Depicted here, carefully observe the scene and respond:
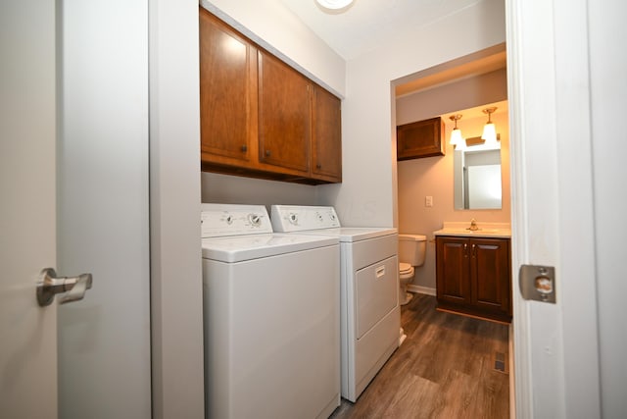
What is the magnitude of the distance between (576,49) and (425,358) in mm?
1975

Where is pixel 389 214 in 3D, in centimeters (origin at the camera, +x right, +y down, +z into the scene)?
(61, 4, 196)

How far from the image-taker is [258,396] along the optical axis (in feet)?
3.02

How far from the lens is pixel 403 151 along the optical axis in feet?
9.91

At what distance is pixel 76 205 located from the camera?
665 mm

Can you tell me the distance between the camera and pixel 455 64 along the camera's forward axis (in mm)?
1783

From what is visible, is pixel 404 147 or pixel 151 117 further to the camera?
pixel 404 147

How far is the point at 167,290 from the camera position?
78 cm

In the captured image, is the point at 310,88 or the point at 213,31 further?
the point at 310,88

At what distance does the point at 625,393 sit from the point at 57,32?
4.57 feet

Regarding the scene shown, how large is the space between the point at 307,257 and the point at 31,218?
0.86 metres

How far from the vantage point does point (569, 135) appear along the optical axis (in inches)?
16.0

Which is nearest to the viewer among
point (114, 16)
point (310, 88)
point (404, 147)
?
point (114, 16)

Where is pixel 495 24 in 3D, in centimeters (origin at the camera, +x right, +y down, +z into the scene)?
(119, -121, 158)

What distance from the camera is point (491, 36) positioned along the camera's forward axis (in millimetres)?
1604

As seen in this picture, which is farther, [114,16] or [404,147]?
[404,147]

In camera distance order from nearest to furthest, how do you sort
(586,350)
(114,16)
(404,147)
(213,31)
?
(586,350), (114,16), (213,31), (404,147)

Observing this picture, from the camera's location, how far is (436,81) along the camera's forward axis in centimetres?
262

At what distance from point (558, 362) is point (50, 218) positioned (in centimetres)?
96

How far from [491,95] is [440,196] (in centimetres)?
115

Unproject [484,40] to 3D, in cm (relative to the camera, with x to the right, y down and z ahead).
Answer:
(115, -113, 163)

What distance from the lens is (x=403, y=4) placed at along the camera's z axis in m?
1.61

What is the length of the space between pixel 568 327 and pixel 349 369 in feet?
4.07
